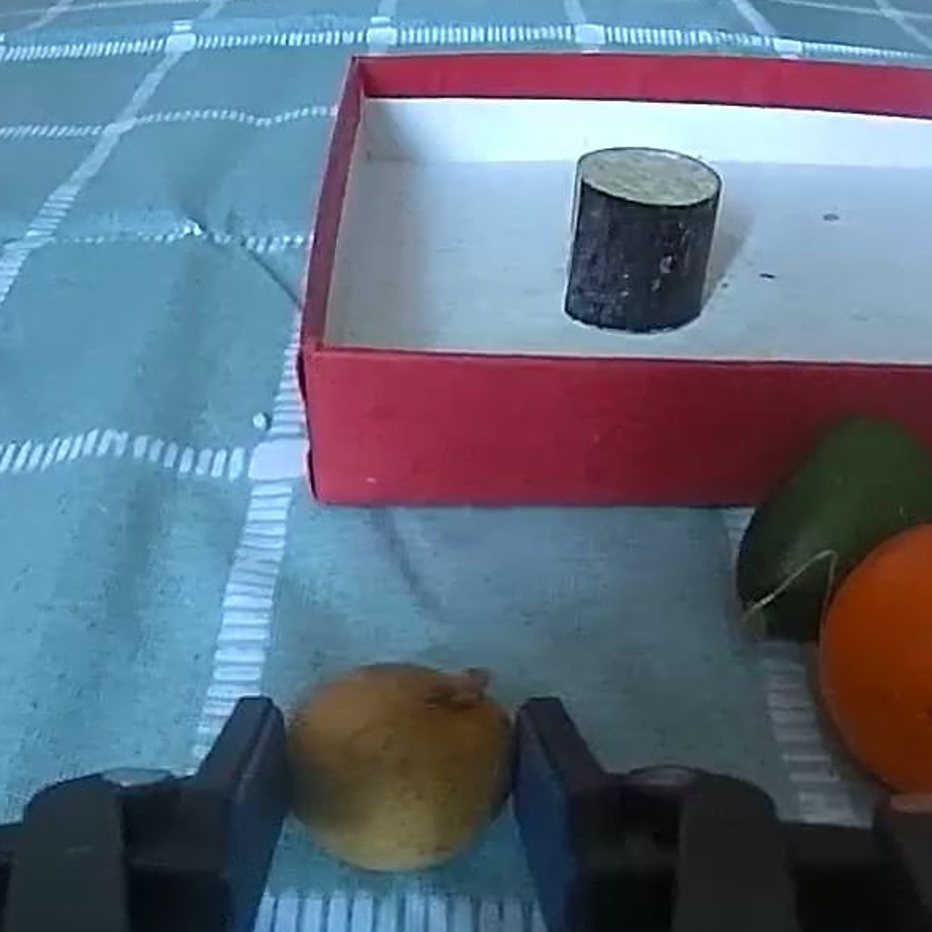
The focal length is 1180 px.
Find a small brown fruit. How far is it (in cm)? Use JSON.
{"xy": [397, 754], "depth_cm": 14.0}
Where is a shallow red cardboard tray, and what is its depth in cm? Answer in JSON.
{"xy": [405, 427], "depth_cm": 20.9}
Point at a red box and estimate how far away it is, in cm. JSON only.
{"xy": [634, 419], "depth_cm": 20.5}
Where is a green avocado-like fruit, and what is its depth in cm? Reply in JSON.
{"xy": [871, 484], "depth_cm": 18.3}
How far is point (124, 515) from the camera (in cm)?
22.2
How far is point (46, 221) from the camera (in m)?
0.340
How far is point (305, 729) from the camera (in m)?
0.146
